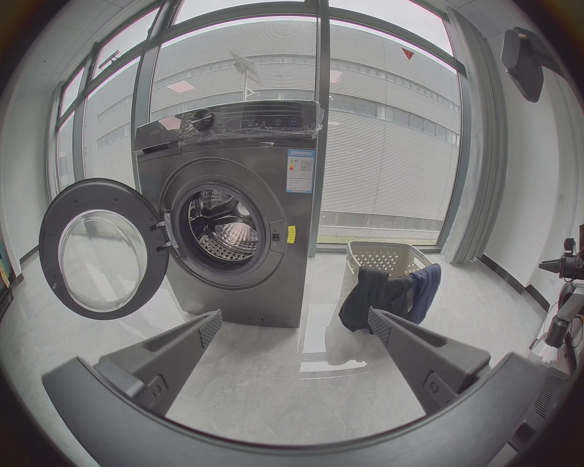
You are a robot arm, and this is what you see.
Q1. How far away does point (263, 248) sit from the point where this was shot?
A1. 18.8 inches

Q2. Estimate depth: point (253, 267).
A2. 20.0 inches

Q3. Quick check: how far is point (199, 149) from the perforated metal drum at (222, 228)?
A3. 15.4 inches

